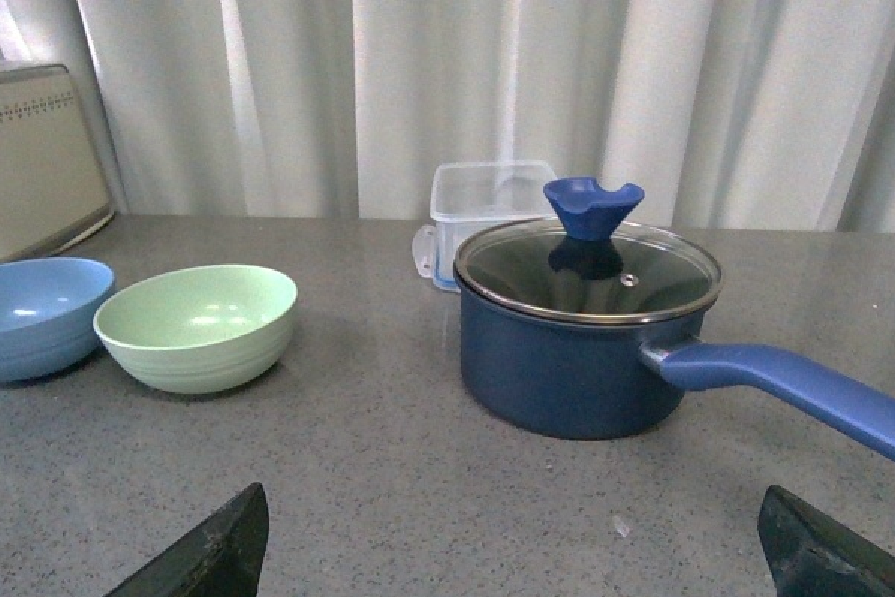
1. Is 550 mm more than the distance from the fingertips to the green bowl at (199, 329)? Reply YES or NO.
YES
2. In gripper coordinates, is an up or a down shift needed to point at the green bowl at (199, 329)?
down
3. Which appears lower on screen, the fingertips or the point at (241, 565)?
the point at (241, 565)
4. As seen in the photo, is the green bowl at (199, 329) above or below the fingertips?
above
